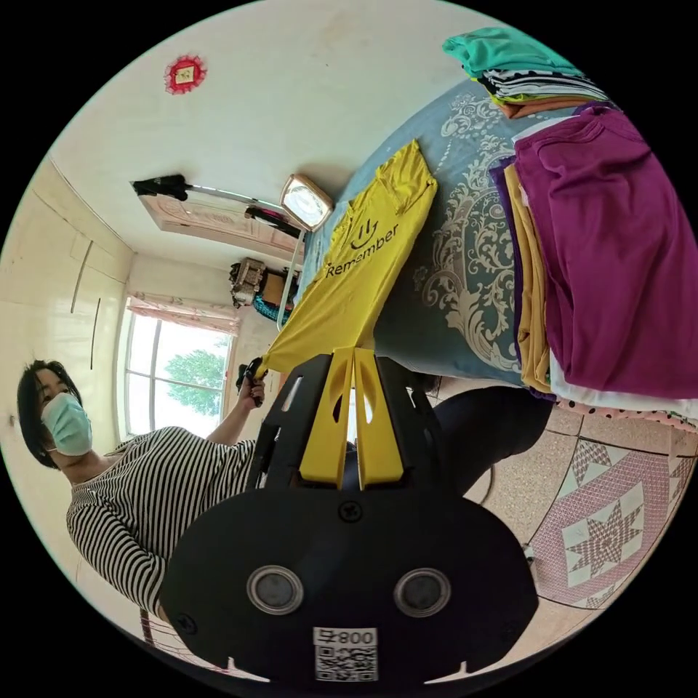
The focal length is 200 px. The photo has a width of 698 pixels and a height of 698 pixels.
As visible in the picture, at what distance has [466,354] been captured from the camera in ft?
0.921

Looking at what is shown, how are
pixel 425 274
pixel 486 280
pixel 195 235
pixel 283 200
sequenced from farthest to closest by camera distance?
pixel 195 235
pixel 283 200
pixel 425 274
pixel 486 280

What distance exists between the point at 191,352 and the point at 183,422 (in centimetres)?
131.6

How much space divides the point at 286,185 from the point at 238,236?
1388mm

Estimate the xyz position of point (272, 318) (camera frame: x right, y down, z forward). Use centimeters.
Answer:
(-132.4, -60.0, 319.1)

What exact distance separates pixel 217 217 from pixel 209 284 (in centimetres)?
167.2

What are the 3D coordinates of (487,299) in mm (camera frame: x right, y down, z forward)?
(198, -80, 254)

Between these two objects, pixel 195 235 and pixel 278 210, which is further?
pixel 195 235

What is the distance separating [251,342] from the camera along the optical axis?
10.664ft

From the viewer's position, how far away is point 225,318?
2.954 metres

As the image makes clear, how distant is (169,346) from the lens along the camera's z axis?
8.900ft

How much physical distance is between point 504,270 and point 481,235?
0.088 meters

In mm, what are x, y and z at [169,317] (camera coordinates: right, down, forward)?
(-2996, -606, 2515)

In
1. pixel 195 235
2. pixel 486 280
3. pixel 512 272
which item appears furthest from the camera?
pixel 195 235

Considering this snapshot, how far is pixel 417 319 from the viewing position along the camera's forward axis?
1.239ft

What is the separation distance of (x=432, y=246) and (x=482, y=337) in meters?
0.235

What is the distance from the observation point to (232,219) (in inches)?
60.58

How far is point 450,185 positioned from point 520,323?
38.3 centimetres

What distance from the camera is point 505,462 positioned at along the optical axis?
0.580m

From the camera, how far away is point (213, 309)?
283.5cm

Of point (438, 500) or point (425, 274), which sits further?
point (425, 274)

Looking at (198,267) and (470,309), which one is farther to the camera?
(198,267)

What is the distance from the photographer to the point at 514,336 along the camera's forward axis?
0.690 feet
